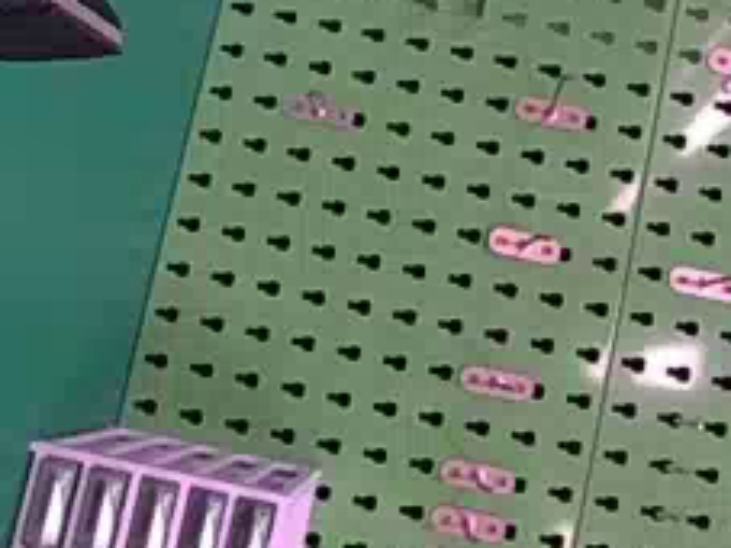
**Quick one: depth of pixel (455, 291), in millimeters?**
738

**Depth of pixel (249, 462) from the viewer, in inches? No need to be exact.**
27

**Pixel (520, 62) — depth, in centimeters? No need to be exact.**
76

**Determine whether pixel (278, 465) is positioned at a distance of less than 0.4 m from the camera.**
No.

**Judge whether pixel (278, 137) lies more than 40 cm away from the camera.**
Yes.

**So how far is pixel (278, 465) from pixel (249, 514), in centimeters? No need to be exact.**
12

